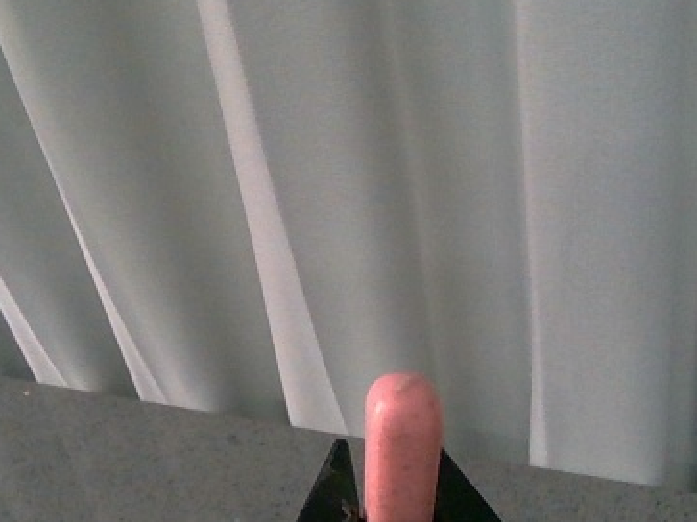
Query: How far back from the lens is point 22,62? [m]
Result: Close to 0.505 m.
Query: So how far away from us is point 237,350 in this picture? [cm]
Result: Roughly 64.4 cm.
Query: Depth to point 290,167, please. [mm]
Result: Around 474 mm.
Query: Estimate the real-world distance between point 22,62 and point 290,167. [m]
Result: It comes to 0.201 m.
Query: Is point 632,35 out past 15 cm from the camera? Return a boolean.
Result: True
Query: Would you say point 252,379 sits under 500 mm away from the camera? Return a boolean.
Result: False
